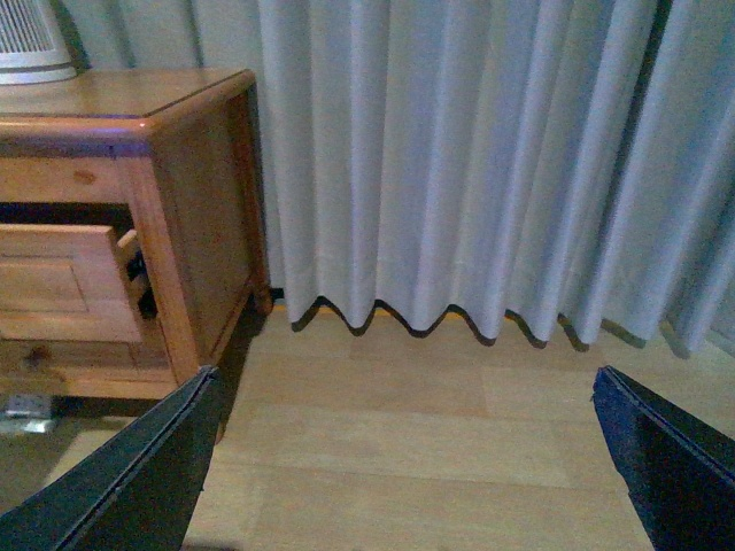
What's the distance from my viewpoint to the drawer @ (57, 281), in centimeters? 53
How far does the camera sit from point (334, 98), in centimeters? 76
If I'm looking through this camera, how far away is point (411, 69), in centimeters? 74
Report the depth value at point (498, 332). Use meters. 0.95
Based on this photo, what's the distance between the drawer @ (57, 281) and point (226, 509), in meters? 0.38
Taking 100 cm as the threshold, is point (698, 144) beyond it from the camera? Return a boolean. false
